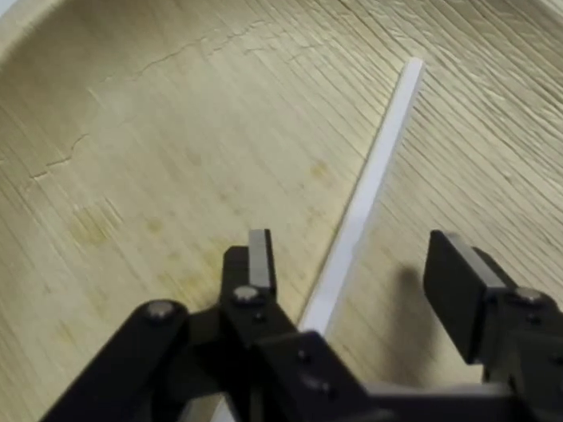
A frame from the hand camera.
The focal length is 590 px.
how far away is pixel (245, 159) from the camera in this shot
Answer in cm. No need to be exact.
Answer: Approximately 19 centimeters.
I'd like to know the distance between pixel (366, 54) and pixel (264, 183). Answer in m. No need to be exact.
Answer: Approximately 0.05 meters.
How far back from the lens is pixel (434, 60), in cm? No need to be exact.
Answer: Looks like 19 centimeters.
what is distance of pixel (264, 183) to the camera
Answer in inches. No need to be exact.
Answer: That's 8 inches.
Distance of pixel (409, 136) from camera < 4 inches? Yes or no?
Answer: No
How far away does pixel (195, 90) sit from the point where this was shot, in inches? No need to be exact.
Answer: Close to 8 inches.
